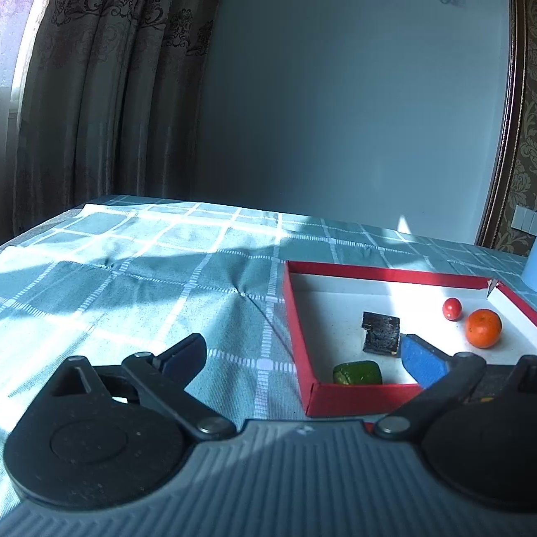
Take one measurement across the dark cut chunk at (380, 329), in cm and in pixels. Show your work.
True span ≈ 3.4 cm
Edges: (378, 354), (382, 314)
Span in the image = √((382 − 378)² + (354 − 314)²) = 40 px
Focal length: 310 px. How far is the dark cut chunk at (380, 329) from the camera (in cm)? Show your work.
Depth = focal length × true span ÷ span in the image = 310 × 3.4 ÷ 40 = 26.4 cm
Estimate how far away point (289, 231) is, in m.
0.527
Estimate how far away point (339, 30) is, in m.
0.961
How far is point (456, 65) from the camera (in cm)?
90.3
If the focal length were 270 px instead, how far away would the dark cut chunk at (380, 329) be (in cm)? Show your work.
Depth = focal length × true span ÷ span in the image = 270 × 3.4 ÷ 40 = 22.9 cm
